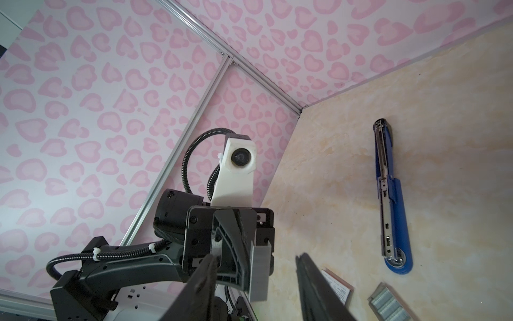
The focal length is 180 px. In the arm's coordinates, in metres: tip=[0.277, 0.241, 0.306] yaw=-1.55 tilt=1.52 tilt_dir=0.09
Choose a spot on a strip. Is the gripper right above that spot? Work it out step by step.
Strip: at (260, 274)
Spot straight below the gripper: below the picture
Error right in the picture ≈ -0.024 m
Error up in the picture ≈ 0.011 m
Picture right, in the arm's axes = (cos(yaw), sin(yaw)) = (cos(-1.55), sin(-1.55)) = (0.021, -1.000)
Picture up, in the arm's axes = (-sin(yaw), cos(yaw)) = (1.000, 0.021)
Move = error right · picture right + error up · picture up = -0.024 · (0.021, -1.000) + 0.011 · (1.000, 0.021) = (0.010, 0.024) m
New position = tip + move = (0.277, 0.241) + (0.010, 0.024) = (0.287, 0.265) m
Distance to move = √(0.010² + 0.024²) = 0.026 m
Lined up (within 0.02 m)? 0.026 ≥ 0.02, so no
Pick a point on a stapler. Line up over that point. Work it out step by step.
Stapler: at (391, 194)
Spot straight below the gripper: below the picture
Error right in the picture ≈ 0.040 m
Error up in the picture ≈ 0.184 m
Picture right, in the arm's axes = (cos(yaw), sin(yaw)) = (cos(-1.55), sin(-1.55)) = (0.021, -1.000)
Picture up, in the arm's axes = (-sin(yaw), cos(yaw)) = (1.000, 0.021)
Move = error right · picture right + error up · picture up = 0.040 · (0.021, -1.000) + 0.184 · (1.000, 0.021) = (0.185, -0.036) m
New position = tip + move = (0.277, 0.241) + (0.185, -0.036) = (0.462, 0.205) m
Distance to move = √(0.185² + (-0.036)²) = 0.188 m
Lined up to begin with (within 0.02 m)? 0.188 ≥ 0.02, so no
